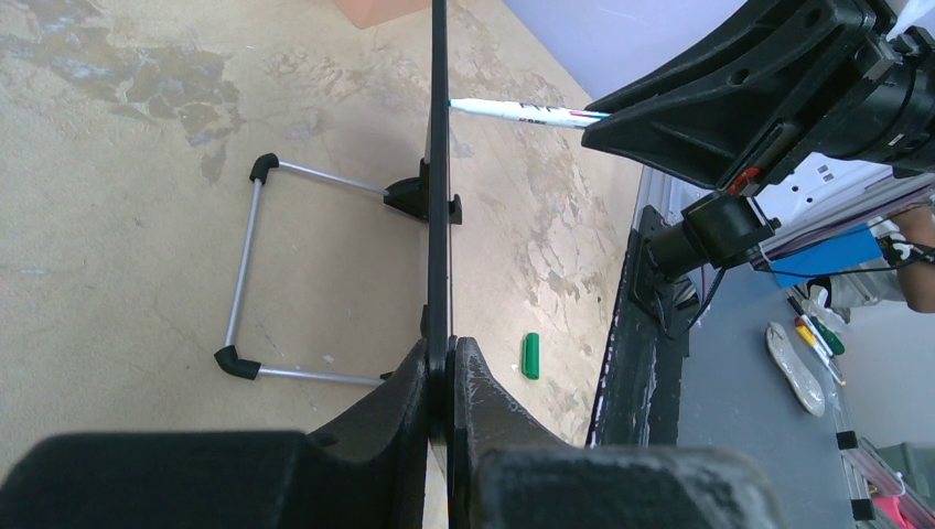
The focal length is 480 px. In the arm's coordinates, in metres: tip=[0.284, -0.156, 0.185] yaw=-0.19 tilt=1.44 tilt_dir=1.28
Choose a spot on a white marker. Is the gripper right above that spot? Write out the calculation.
White marker: pixel (527, 112)
Going straight down, the gripper lands at: (284, 450)
Offset right in the picture ≈ 0.047 m
Offset up in the picture ≈ 0.151 m
Picture right, in the arm's axes = (cos(yaw), sin(yaw)) = (cos(-0.19), sin(-0.19)) = (0.982, -0.189)
Picture up, in the arm's axes = (-sin(yaw), cos(yaw)) = (0.189, 0.982)
Move = offset right × picture right + offset up × picture up = 0.047 × (0.982, -0.189) + 0.151 × (0.189, 0.982) = (0.075, 0.139) m
Goal = tip + move = (0.284, -0.156) + (0.075, 0.139) = (0.359, -0.017) m
Distance to move = √(0.075² + 0.139²) = 0.158 m
Lined up (within 0.02 m)? 0.158 ≥ 0.02, so no
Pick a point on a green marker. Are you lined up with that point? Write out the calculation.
Green marker: pixel (530, 344)
Going straight down, the gripper lands at: (284, 450)
Offset right in the picture ≈ 0.193 m
Offset up in the picture ≈ 0.114 m
Picture right, in the arm's axes = (cos(yaw), sin(yaw)) = (cos(-0.19), sin(-0.19)) = (0.982, -0.189)
Picture up, in the arm's axes = (-sin(yaw), cos(yaw)) = (0.189, 0.982)
Move = offset right × picture right + offset up × picture up = 0.193 × (0.982, -0.189) + 0.114 × (0.189, 0.982) = (0.211, 0.075) m
Goal = tip + move = (0.284, -0.156) + (0.211, 0.075) = (0.495, -0.081) m
Distance to move = √(0.211² + 0.075²) = 0.224 m
Lined up (within 0.02 m)? 0.224 ≥ 0.02, so no
